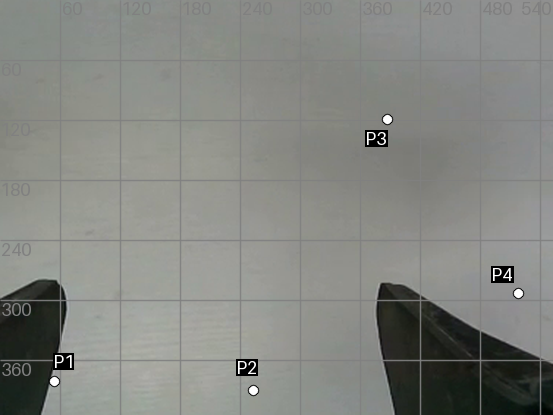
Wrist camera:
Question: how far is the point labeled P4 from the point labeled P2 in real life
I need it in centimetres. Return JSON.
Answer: {"estimate_cm": 28.6}

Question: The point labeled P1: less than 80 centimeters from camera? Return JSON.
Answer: {"estimate": true}

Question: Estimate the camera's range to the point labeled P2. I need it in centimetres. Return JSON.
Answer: {"estimate_cm": 41.9}

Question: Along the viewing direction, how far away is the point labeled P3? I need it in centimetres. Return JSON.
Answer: {"estimate_cm": 48.3}

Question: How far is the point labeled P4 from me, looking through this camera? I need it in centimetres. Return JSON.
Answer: {"estimate_cm": 55.5}

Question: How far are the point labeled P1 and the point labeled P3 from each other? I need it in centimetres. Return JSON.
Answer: {"estimate_cm": 32.3}

